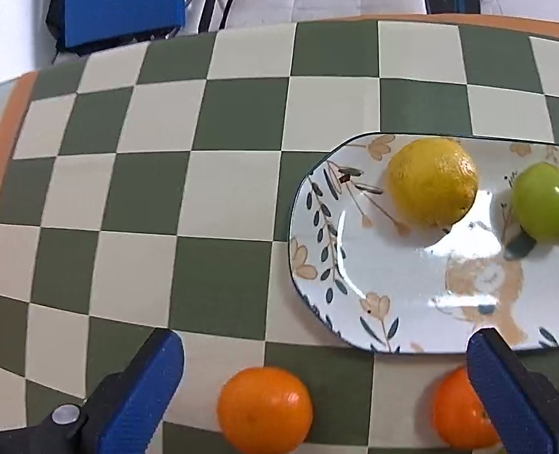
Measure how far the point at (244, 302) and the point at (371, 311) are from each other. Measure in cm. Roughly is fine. 9 cm
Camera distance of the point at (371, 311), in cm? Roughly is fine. 27 cm
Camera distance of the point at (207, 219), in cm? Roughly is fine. 32 cm
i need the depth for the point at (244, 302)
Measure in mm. 294 mm
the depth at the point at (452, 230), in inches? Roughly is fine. 11 in
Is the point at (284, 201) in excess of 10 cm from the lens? yes
